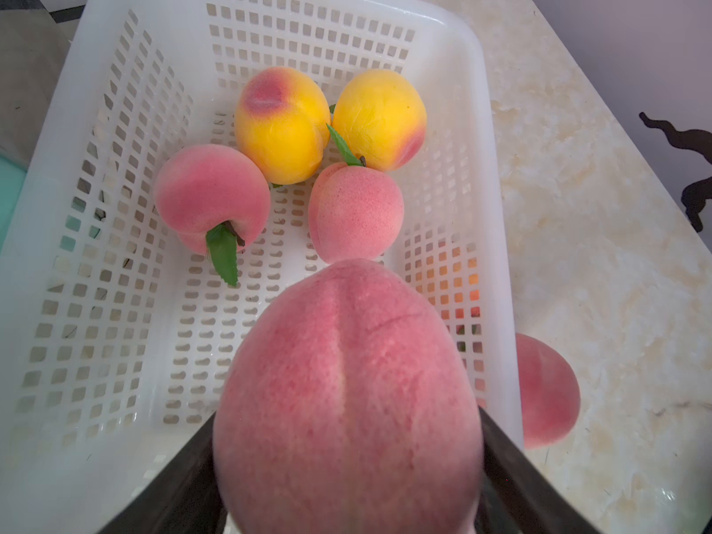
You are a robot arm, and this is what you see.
If the photo were read like a map with north at the top, which of the pink peach at pixel column 348, row 442 or the large yellow peach at pixel column 283, row 108 would be further north?
Answer:
the large yellow peach
If you crop this photo a little at a time from the top edge, which of the large yellow peach at pixel column 283, row 108 or the pink peach at pixel column 348, row 442 gets cut off first?
Answer:
the large yellow peach
Suppose a person claims the pink peach at pixel column 348, row 442 is closer to the lens than the large yellow peach at pixel column 283, row 108. Is that person right or wrong?
Answer:
right
Is the part of the white slotted plastic basket at pixel column 114, row 323 lost if only the left half of the frame is kept?
Answer:
no
